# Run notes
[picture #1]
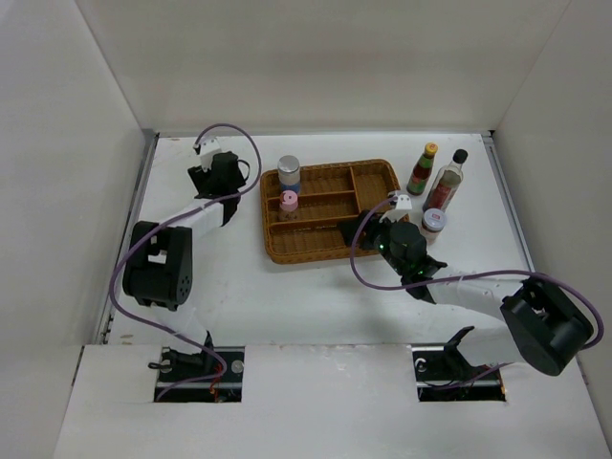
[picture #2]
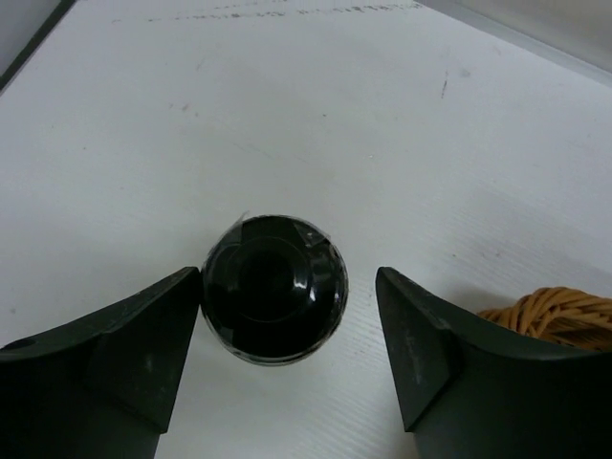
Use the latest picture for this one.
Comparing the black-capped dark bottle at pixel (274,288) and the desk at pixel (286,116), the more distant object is the desk.
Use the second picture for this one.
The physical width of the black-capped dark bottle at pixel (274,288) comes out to 0.057 m.
